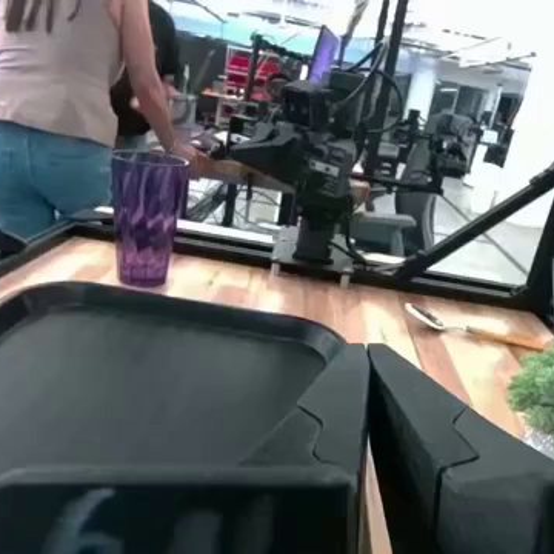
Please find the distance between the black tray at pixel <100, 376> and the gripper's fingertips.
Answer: 39.2 centimeters.
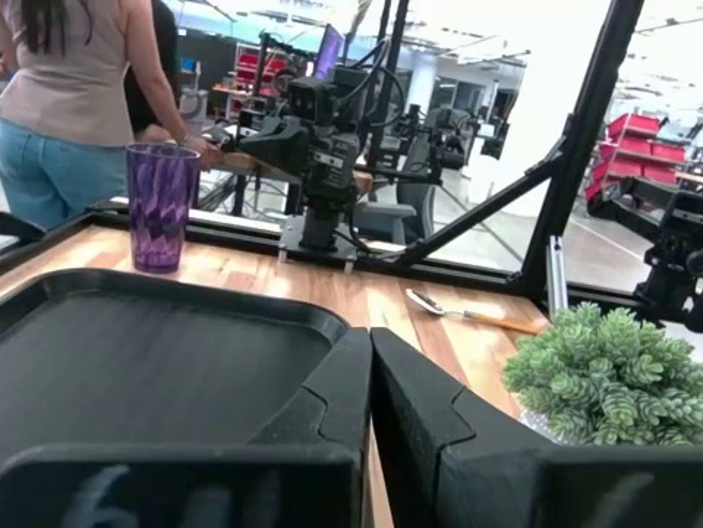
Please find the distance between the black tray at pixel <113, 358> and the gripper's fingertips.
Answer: 39.2 centimeters.
